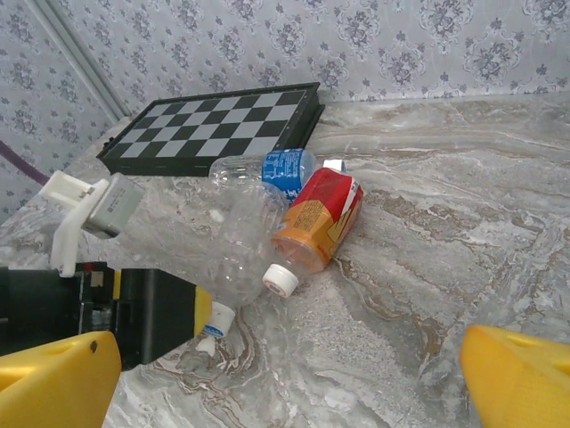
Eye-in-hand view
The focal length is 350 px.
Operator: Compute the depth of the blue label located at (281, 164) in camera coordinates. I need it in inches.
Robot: 15.3 inches
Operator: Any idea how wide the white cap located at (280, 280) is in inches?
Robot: 1.2 inches
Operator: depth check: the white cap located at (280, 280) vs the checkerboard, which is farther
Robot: The checkerboard
